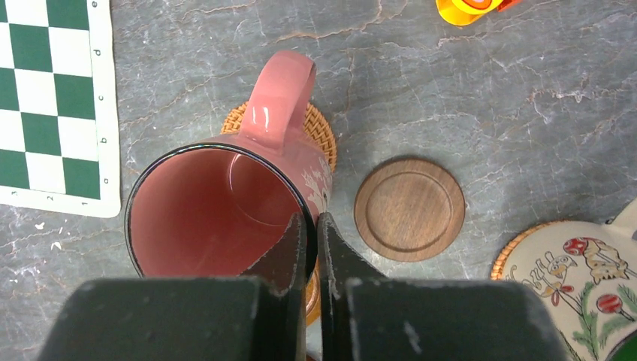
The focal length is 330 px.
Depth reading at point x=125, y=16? Roughly 26.3cm.
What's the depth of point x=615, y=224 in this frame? Roughly 23.2cm.
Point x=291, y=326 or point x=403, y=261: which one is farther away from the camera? Point x=403, y=261.
